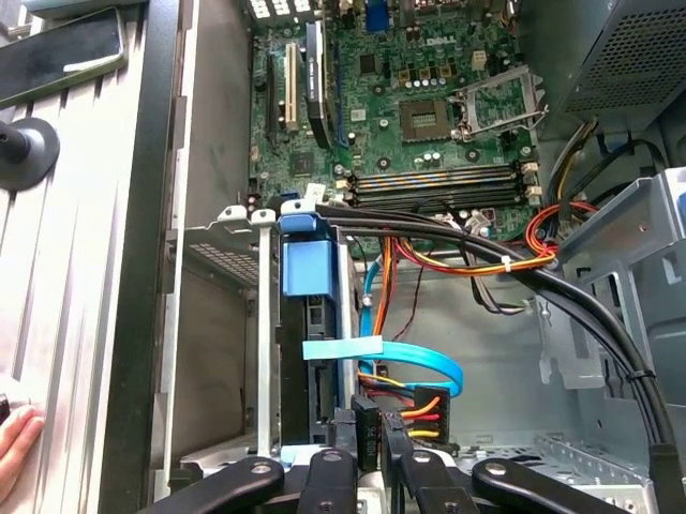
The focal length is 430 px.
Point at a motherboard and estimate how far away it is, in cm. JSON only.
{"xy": [387, 107], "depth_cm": 38.2}
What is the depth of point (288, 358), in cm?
19.7
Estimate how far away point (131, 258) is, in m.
0.20
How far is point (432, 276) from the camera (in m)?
0.35
